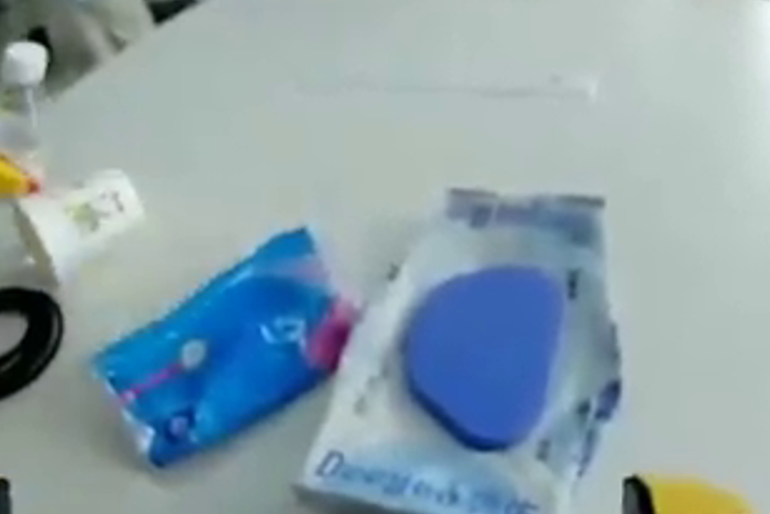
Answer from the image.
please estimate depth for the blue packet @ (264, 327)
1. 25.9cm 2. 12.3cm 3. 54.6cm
1. 25.9cm

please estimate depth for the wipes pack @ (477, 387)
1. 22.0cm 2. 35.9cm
1. 22.0cm

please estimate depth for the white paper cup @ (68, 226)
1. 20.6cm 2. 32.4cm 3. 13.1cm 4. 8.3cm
2. 32.4cm

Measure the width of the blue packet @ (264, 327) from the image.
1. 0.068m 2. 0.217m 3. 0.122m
1. 0.068m

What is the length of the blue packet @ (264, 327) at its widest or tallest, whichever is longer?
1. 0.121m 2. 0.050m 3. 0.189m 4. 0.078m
1. 0.121m

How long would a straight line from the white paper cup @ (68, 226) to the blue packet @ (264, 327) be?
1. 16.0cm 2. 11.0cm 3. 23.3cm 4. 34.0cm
1. 16.0cm

